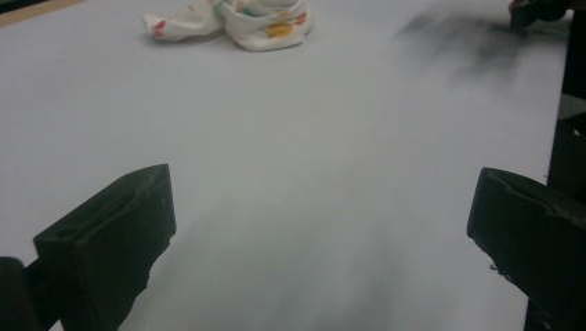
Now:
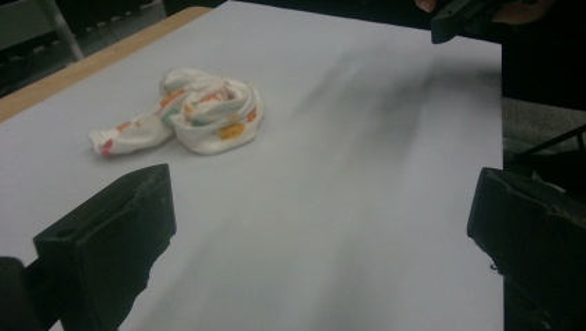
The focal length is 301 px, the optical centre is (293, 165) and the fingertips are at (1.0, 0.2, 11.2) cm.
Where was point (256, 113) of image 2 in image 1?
[306, 19]
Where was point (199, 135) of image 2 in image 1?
[248, 28]
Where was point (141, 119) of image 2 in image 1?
[194, 3]
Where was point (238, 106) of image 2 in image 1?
[290, 4]
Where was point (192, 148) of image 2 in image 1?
[239, 41]
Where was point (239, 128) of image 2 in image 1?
[287, 29]
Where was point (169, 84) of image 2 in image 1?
out of view
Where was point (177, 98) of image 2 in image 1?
out of view
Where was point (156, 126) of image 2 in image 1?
[208, 14]
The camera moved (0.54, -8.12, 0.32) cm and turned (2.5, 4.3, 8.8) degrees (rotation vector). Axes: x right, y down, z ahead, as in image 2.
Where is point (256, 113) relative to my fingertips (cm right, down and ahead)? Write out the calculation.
Same point in image 1: (306, 19)
Lens distortion: small
Without the rotation = (306, 19) rotated by (-2.5, -4.3, -8.8) degrees = (262, 36)
Shift in y = 36 - 113 = -77 px
Pixels from centre = 36 - 165 = -129 px
Depth = (focal length * move down - pixels from centre * move ahead) / shift = (301 * (-8.12) - (-129) * 0.32) / (-77) = (-2444.12 - (-41.28)) / (-77) = -2402.84 / (-77) = 31.2 cm
Right of the camera = (x - centre x) * depth / focal length = (256 - 293) * 31.2 / 301 = -3.8 cm
Down from the camera = (y - centre y) * depth / focal length = (113 - 165) * 31.2 / 301 = -5.4 cm
From the fingertips = (right, down, depth) - fingertips = (-3.8, -5.4, 31.2) - (1.0, 0.2, 11.2) = (-4.8, -5.6, 20.0) cm
Between the fingers? no
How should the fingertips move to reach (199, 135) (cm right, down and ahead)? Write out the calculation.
Same point in image 1: (248, 28)
Lens distortion: small
Without the rotation = (248, 28) rotated by (-2.5, -4.3, -8.8) degrees = (206, 52)
Shift in y = 52 - 135 = -83 px
Pixels from centre = 52 - 165 = -113 px
Depth = (focal length * move down - pixels from centre * move ahead) / shift = (301 * (-8.12) - (-113) * 0.32) / (-83) = (-2444.12 - (-36.16)) / (-83) = -2407.96 / (-83) = 29.0 cm
Right of the camera = (x - centre x) * depth / focal length = (199 - 293) * 29.0 / 301 = -9.1 cm
Down from the camera = (y - centre y) * depth / focal length = (135 - 165) * 29.0 / 301 = -2.9 cm
From the fingertips = (right, down, depth) - fingertips = (-9.1, -2.9, 29.0) - (1.0, 0.2, 11.2) = (-10.1, -3.1, 17.8) cm
Between the fingers? no
